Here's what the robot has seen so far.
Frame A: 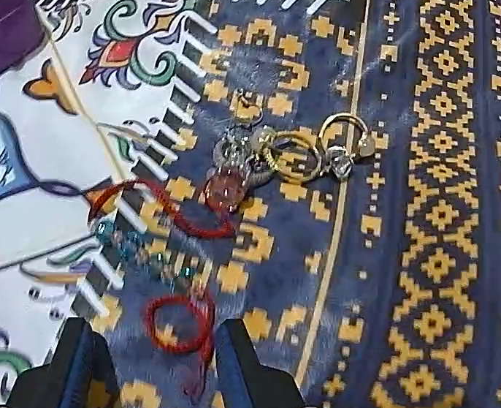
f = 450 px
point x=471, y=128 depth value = 15.7 centimeters
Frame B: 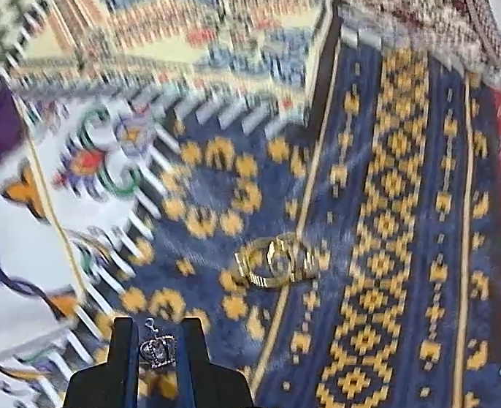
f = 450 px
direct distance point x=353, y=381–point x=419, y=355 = 2.5 centimeters
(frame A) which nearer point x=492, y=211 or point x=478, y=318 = Point x=478, y=318
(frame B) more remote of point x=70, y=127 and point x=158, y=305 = Point x=70, y=127
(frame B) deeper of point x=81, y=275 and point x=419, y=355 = Point x=81, y=275
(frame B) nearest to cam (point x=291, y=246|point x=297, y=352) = Point x=297, y=352
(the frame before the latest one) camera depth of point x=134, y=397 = 11.5 centimeters
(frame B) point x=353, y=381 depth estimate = 14.3 centimeters
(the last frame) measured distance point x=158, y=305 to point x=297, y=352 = 5.5 centimeters
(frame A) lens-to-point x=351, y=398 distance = 11.3 centimeters
